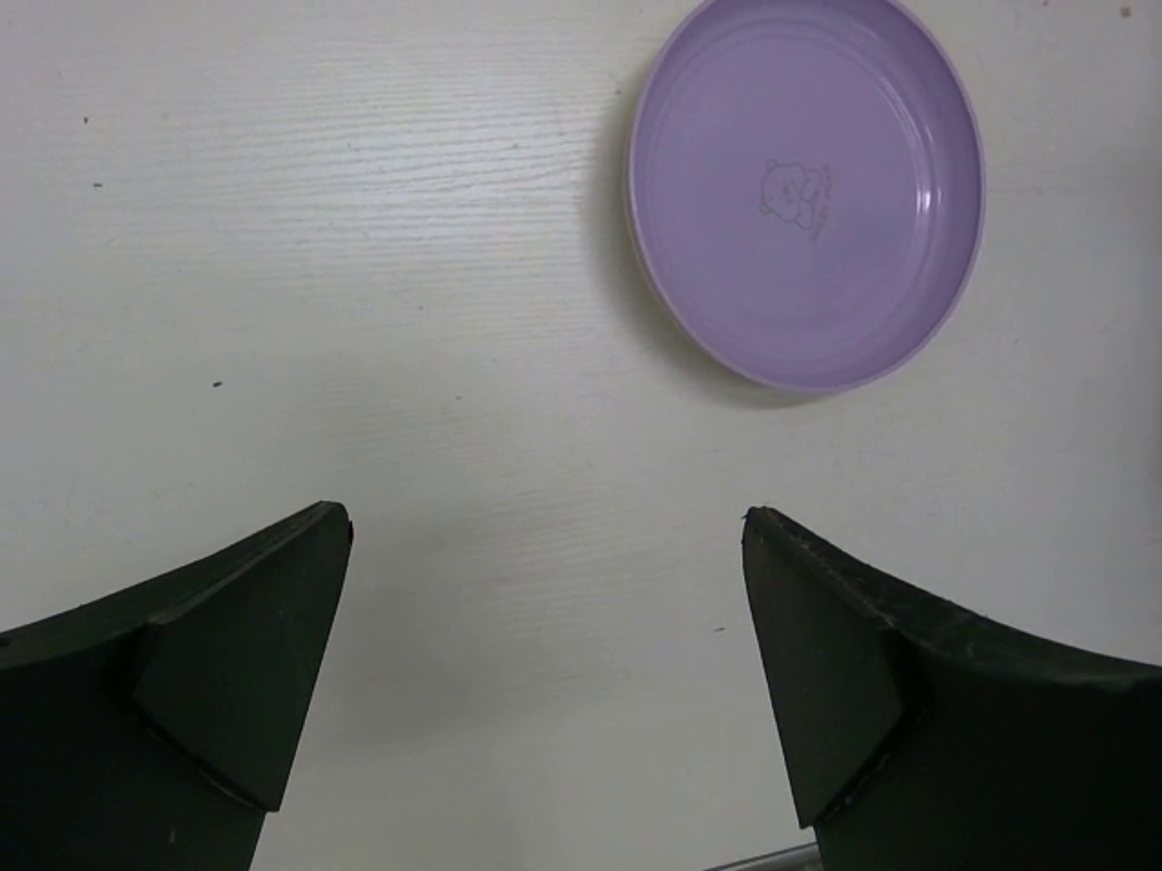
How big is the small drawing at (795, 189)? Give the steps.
Physical size ≈ 3.1 cm
Edges: (792, 223), (799, 164)
Size in the image = √((799 - 792)² + (223 - 164)²) = 59 px
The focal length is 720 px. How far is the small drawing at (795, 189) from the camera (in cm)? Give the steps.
Distance from the camera = focal length × physical size / size in the image = 720 × 3.1 / 59 = 37.8 cm
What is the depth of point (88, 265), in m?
0.30
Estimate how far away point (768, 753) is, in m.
0.42
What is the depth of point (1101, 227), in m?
0.42
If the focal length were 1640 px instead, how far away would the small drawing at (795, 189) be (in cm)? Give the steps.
Distance from the camera = focal length × physical size / size in the image = 1640 × 3.1 / 59 = 86.2 cm
